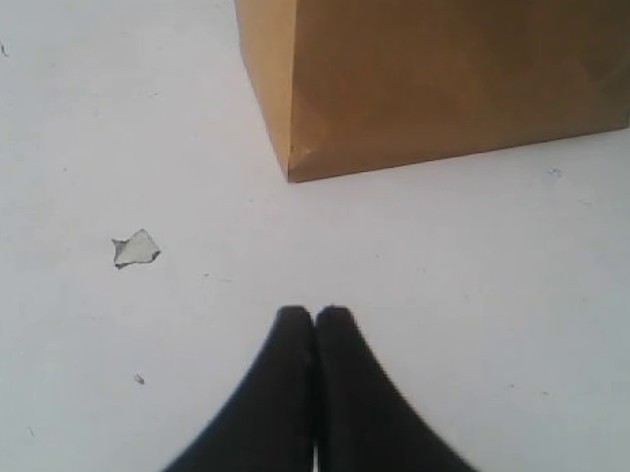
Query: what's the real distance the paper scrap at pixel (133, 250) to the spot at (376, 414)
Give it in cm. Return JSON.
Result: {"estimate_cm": 24.1}
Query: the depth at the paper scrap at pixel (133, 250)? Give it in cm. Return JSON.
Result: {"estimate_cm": 30.6}
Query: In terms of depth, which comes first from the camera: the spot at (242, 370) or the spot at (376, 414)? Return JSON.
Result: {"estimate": "spot at (376, 414)"}
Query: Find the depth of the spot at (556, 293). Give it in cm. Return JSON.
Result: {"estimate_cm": 29.7}
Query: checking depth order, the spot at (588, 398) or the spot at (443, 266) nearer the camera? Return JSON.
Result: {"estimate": "spot at (588, 398)"}
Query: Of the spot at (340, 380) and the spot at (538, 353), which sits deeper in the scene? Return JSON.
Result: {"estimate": "spot at (538, 353)"}
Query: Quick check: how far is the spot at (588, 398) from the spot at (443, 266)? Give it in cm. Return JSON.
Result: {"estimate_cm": 7.9}
